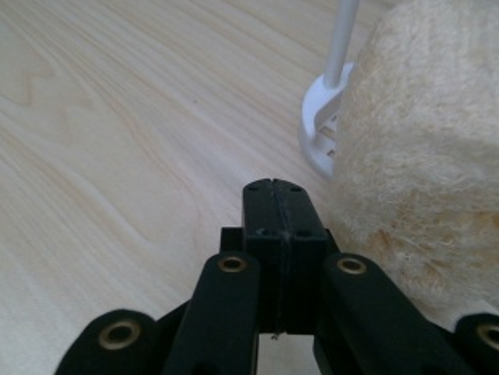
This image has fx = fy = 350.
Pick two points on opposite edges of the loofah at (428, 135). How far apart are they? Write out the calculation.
Actual span ≈ 10.1 cm
Endpoints: (389, 14), (481, 297)
Span in the image = sqrt((481 - 389)^2 + (297 - 14)^2) = 298 px
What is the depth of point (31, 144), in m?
0.18
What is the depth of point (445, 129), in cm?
9.2
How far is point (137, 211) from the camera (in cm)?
15.4
